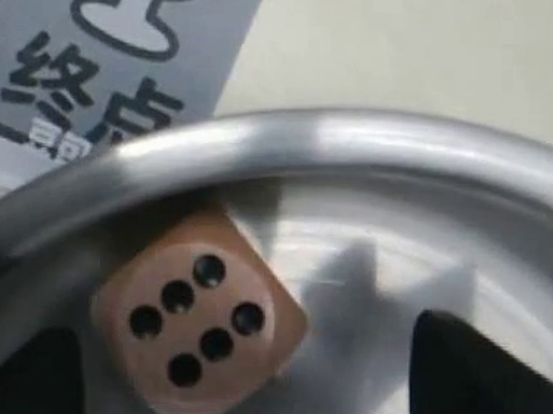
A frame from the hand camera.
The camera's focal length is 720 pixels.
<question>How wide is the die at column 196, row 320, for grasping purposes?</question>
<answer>approximately 2.9cm</answer>
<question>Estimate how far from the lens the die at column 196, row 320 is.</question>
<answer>approximately 11.6cm</answer>
